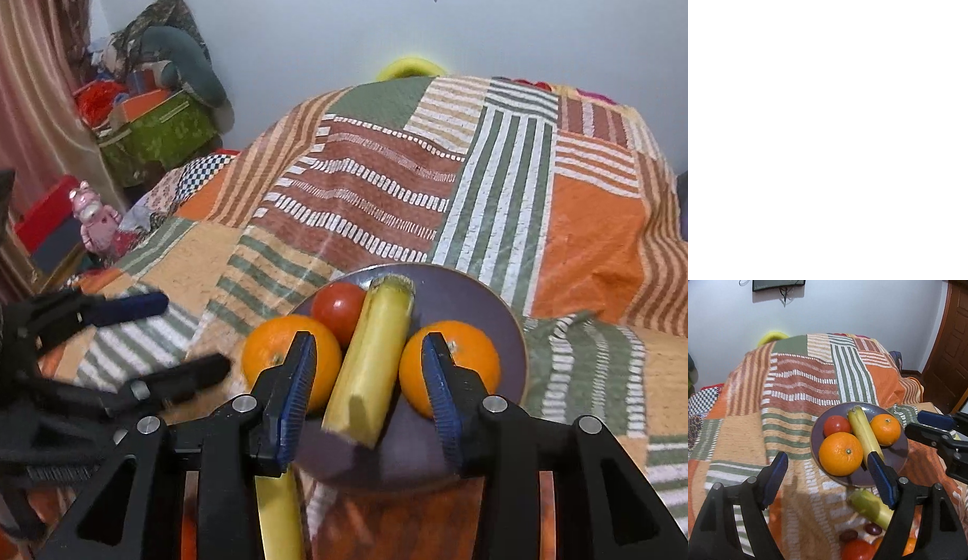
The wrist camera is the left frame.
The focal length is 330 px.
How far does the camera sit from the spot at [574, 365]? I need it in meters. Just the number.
0.184

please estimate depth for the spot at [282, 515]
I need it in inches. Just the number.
6.0

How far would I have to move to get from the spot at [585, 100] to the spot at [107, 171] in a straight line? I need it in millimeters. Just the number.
1805

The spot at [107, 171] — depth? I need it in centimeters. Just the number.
124.0

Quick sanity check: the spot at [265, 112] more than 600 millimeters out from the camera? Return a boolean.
true

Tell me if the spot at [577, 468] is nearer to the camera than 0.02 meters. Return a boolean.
false

